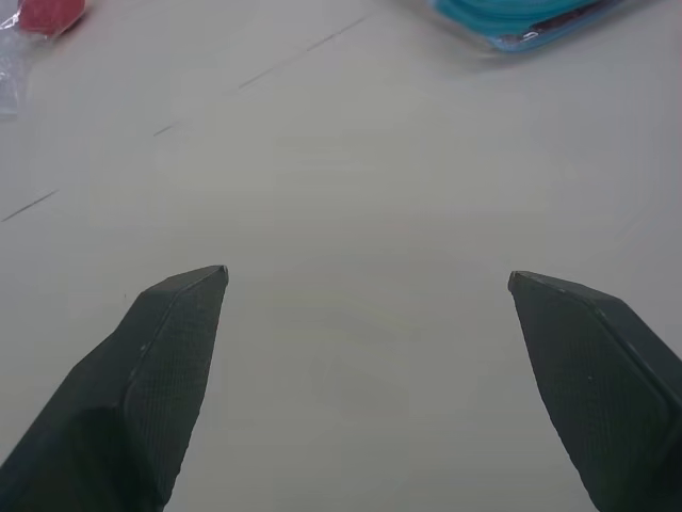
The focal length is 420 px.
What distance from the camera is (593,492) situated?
0.226ft

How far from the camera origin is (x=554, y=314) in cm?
8.2

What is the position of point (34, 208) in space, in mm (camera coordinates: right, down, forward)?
(-221, -36, 299)

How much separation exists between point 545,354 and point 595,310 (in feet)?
0.06

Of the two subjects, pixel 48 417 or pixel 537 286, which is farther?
pixel 537 286

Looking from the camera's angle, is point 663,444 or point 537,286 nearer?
point 663,444

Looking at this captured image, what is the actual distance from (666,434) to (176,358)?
7.4 cm

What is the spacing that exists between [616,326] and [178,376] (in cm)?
7.2

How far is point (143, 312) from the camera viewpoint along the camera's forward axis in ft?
0.22

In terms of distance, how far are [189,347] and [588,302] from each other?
0.234 ft

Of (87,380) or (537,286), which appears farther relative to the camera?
(537,286)

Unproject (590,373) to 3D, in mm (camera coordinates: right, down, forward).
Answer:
(42, 20, 70)

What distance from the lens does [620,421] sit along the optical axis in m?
0.06

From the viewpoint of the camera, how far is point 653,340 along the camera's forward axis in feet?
0.21

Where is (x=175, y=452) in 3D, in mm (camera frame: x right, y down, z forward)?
(-27, 32, 69)

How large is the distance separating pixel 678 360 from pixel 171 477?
81 mm

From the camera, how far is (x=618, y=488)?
6.4 cm

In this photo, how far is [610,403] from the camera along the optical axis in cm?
6.6

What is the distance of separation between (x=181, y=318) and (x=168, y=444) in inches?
0.80

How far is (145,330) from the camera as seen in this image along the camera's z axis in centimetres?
6.5

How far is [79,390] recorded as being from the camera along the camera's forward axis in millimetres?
57
